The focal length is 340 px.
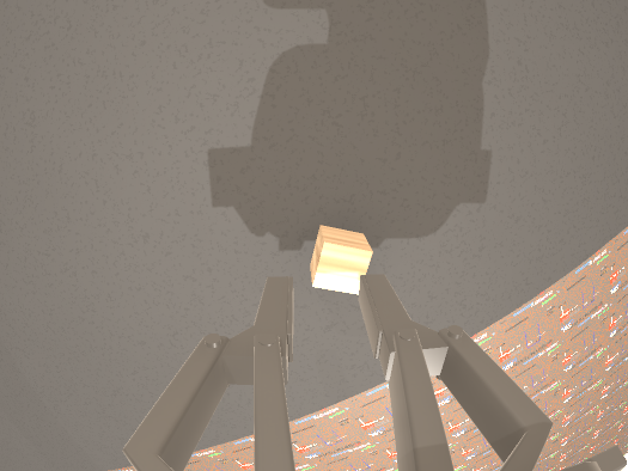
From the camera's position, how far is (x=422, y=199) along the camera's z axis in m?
0.151

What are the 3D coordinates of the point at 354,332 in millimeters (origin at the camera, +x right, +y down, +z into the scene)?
(22, 51, 175)

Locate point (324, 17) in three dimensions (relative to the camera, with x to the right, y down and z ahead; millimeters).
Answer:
(5, -89, 121)

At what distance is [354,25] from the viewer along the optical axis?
122mm

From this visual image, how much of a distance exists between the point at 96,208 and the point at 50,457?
0.303 meters

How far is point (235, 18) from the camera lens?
118 mm

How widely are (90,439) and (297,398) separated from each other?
19.1 cm

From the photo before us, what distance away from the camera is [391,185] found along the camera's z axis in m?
0.148

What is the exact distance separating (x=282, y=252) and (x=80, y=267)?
11.0cm

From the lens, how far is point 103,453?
21.6 cm

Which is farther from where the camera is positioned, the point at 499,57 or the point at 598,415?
the point at 598,415

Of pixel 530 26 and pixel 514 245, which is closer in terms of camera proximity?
pixel 530 26

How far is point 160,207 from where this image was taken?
145 millimetres

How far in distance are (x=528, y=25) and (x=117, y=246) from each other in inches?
9.00

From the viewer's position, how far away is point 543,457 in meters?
1.629

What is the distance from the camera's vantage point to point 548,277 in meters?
0.173

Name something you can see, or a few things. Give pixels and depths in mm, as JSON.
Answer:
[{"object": "cube", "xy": [340, 260], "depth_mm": 137}]

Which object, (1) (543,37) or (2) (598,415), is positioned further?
(2) (598,415)
